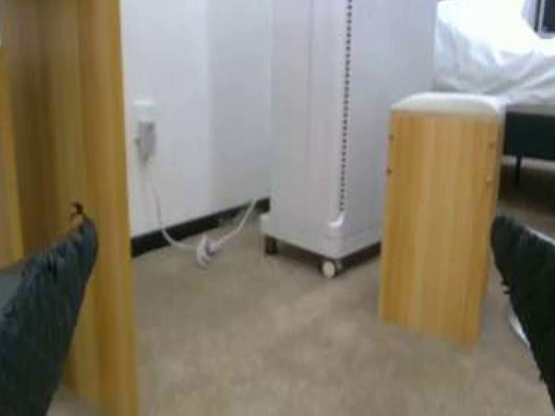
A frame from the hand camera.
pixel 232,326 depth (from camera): 115.1 cm
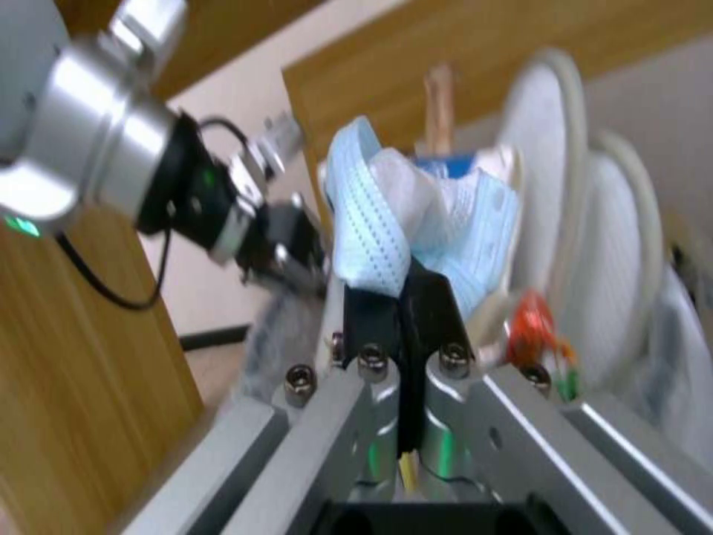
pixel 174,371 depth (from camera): 86.4 cm
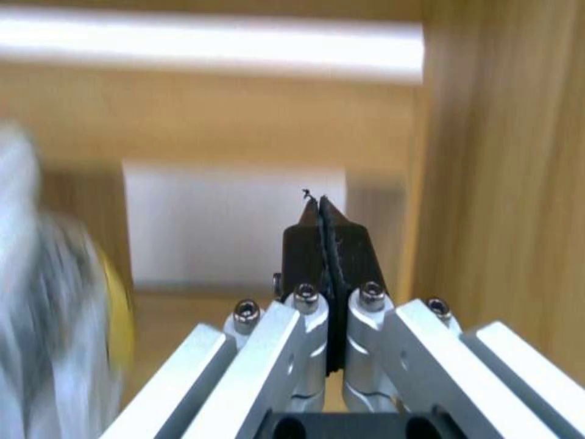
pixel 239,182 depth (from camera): 83.2 cm
